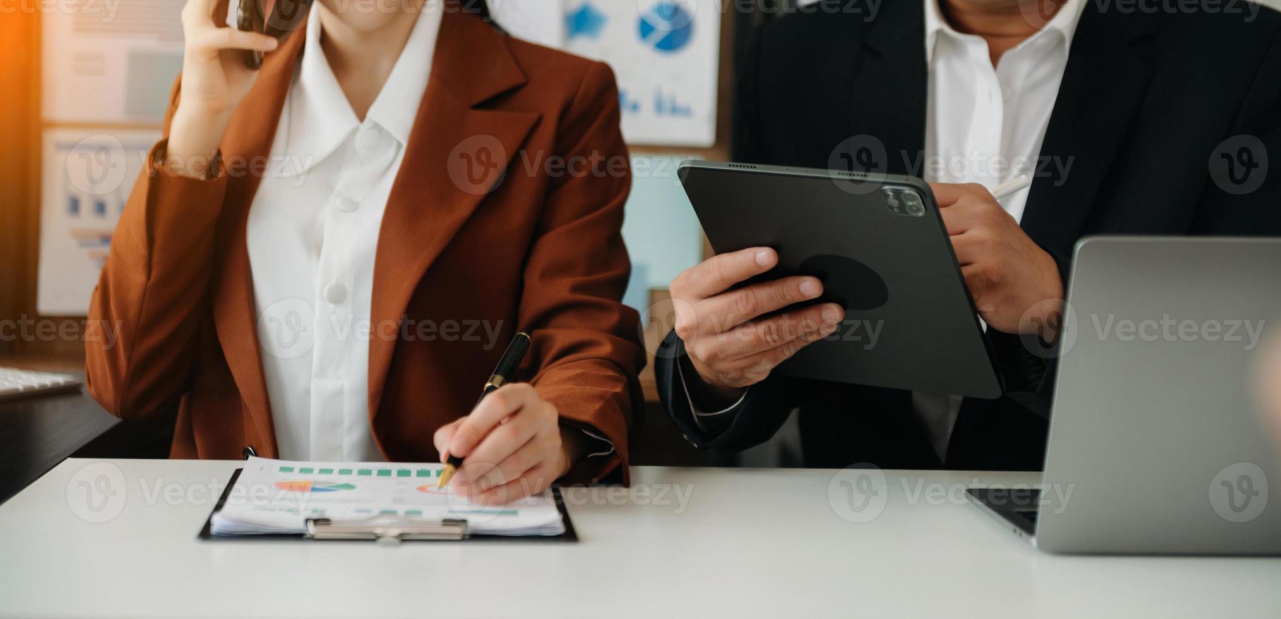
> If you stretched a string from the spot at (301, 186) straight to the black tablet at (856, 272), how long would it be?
The direct distance between the spot at (301, 186) and the black tablet at (856, 272) works out to 49.3 cm.
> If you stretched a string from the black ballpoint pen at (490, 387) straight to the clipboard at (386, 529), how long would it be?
The direct distance between the black ballpoint pen at (490, 387) and the clipboard at (386, 529) works out to 15.5 cm.
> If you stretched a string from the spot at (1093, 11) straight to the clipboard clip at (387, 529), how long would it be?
The direct distance between the spot at (1093, 11) and the clipboard clip at (387, 529) works out to 82.7 cm.
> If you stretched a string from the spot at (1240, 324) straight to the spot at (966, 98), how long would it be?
The direct distance between the spot at (1240, 324) and the spot at (966, 98) works out to 57.2 cm.
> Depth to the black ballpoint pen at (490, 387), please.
The black ballpoint pen at (490, 387) has a depth from the camera of 96.7 cm.
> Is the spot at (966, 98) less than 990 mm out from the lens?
No
